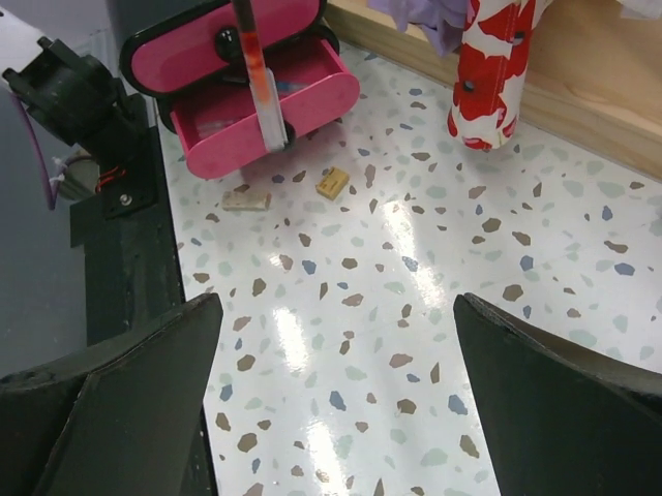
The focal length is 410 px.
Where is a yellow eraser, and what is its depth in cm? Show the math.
Location: (336, 180)
Edges: (323, 195), (343, 170)
Size in the image = √((343 - 323)² + (195 - 170)²) = 32 px
Real size ≈ 3.6 cm
Distance from the camera = focal length × real size / size in the image = 410 × 3.6 / 32 = 46.1 cm
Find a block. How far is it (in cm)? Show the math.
Location: (235, 200)
Edges: (222, 201), (270, 201)
Size in the image = 270 - 222 = 48 px
Real size ≈ 5.7 cm
Distance from the camera = focal length × real size / size in the image = 410 × 5.7 / 48 = 48.7 cm
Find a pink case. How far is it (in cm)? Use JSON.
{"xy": [171, 61], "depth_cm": 35.9}
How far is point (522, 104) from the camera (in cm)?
42.5
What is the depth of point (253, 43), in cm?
21.2
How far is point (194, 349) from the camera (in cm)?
12.3
